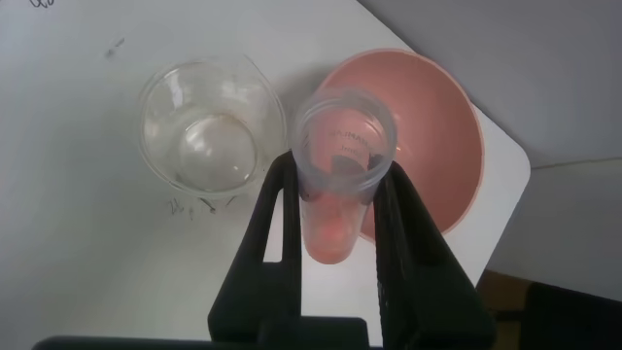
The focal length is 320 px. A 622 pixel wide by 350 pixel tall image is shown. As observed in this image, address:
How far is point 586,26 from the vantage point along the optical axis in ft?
0.734

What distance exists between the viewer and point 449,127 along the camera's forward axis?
10.78 inches

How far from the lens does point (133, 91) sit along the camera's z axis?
0.260 metres

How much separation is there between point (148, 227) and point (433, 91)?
26.2cm

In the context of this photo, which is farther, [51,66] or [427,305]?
[51,66]

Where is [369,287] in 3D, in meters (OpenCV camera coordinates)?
(0.057, 0.102, 0.296)

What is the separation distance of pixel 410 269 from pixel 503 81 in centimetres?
30.0

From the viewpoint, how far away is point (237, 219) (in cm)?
27.1

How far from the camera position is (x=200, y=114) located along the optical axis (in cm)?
27.1

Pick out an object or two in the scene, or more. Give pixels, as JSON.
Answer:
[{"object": "beaker", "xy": [207, 136]}, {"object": "tube", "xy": [334, 198]}]

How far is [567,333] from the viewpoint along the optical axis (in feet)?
2.256

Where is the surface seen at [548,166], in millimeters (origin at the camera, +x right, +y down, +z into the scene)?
(278, -14, 362)

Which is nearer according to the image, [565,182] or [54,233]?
[54,233]

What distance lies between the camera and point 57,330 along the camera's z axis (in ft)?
0.758

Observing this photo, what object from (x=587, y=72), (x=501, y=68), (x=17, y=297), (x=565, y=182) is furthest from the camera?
(x=565, y=182)

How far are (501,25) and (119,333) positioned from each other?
1.290 feet

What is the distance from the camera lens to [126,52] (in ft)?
0.856

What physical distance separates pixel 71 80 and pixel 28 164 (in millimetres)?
73
